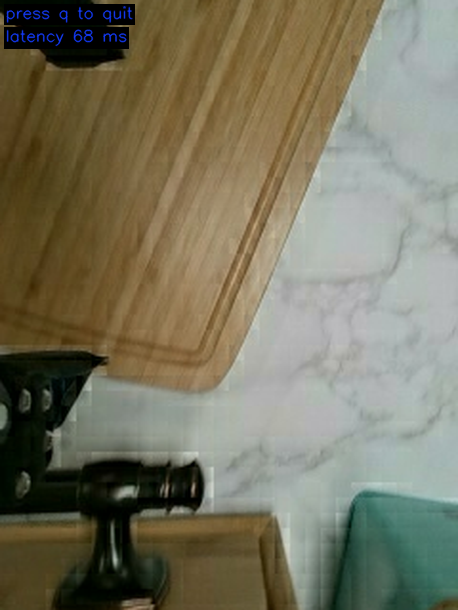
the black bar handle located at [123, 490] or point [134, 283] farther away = point [134, 283]
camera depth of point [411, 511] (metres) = 0.344
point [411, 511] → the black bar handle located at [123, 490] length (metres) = 0.176
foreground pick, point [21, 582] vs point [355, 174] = point [21, 582]
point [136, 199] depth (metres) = 0.348
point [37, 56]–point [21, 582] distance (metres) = 0.288
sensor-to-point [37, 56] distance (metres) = 0.345
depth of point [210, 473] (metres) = 0.368
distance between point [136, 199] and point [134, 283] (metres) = 0.049
